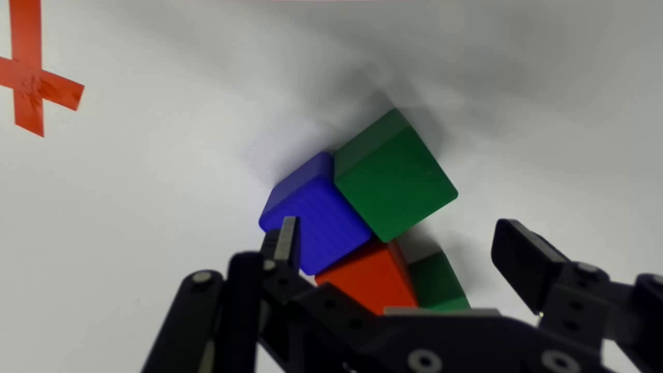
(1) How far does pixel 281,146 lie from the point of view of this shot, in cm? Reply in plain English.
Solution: The camera sees pixel 281,146 at a depth of 24 centimetres.
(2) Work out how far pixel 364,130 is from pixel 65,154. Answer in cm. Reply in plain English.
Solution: The distance separating pixel 364,130 and pixel 65,154 is roughly 20 centimetres.
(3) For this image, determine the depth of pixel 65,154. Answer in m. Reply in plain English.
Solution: The estimated depth of pixel 65,154 from the camera is 0.24 metres.
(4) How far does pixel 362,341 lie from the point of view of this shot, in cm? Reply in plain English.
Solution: Pixel 362,341 appears at a camera distance of 8 centimetres.
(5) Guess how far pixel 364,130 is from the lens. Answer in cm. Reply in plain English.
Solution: The camera is separated from pixel 364,130 by 23 centimetres.
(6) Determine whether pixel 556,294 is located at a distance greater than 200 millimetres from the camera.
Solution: no
